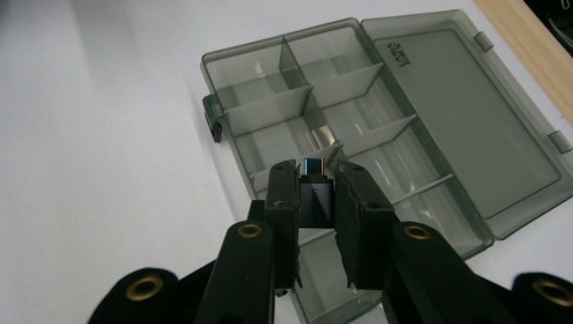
[INFO] true distance point (233,74) to the small black adapter seen at (314,196): 0.174 metres
[INFO] point (87,182) to point (53,235) straight line: 0.040 metres
[INFO] line length point (115,254) to point (530,62): 0.411 metres
